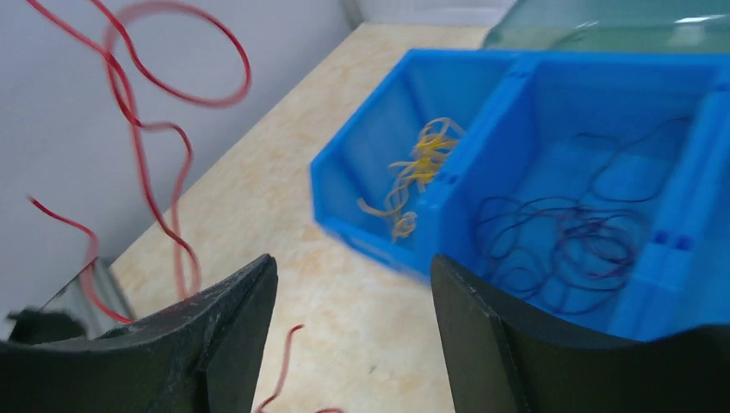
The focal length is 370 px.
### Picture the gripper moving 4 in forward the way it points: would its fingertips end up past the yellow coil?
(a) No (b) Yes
a

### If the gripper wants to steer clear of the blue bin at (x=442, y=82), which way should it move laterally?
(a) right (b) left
b

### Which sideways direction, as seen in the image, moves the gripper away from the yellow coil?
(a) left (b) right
a

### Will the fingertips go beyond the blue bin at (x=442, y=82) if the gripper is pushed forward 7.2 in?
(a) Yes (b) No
b

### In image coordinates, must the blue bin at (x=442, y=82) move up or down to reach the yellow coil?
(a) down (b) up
a

